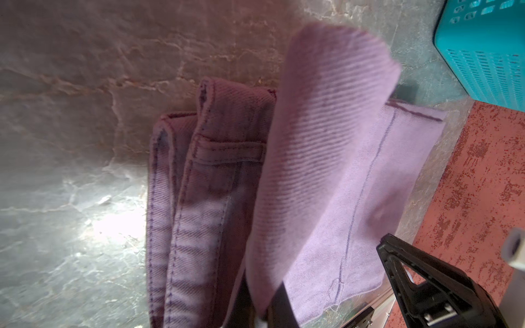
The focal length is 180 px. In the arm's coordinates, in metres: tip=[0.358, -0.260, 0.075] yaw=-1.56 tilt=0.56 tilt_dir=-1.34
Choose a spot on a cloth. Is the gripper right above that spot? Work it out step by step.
Cloth: pixel (201, 228)
Spot straight below the gripper: (216, 207)
Error right in the picture ~ -0.020 m
Error up in the picture ~ 0.012 m, ignoring height (the point only appears below the landing spot because of the viewpoint)
Picture right, in the arm's axes = (cos(yaw), sin(yaw)) = (cos(-1.56), sin(-1.56)) = (0.011, -1.000)
Picture up, in the arm's axes = (-sin(yaw), cos(yaw)) = (1.000, 0.011)
Move = error right * picture right + error up * picture up = -0.020 * (0.011, -1.000) + 0.012 * (1.000, 0.011) = (0.012, 0.020) m
Goal = tip + move = (0.358, -0.260) + (0.012, 0.020) = (0.370, -0.240) m
Length of the move = sqrt(0.012**2 + 0.020**2) = 0.023 m
Lined up (within 0.02 m)? 0.023 >= 0.02, so no
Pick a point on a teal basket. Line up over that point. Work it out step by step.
Teal basket: pixel (476, 17)
Spot straight below the gripper: (216, 207)
Error right in the picture ~ 0.288 m
Error up in the picture ~ 0.149 m
Picture right, in the arm's axes = (cos(yaw), sin(yaw)) = (cos(-1.56), sin(-1.56)) = (0.011, -1.000)
Picture up, in the arm's axes = (-sin(yaw), cos(yaw)) = (1.000, 0.011)
Move = error right * picture right + error up * picture up = 0.288 * (0.011, -1.000) + 0.149 * (1.000, 0.011) = (0.152, -0.286) m
Goal = tip + move = (0.358, -0.260) + (0.152, -0.286) = (0.510, -0.546) m
Length of the move = sqrt(0.152**2 + (-0.286)**2) = 0.324 m
Already lined up (within 0.02 m)? 0.324 >= 0.02, so no
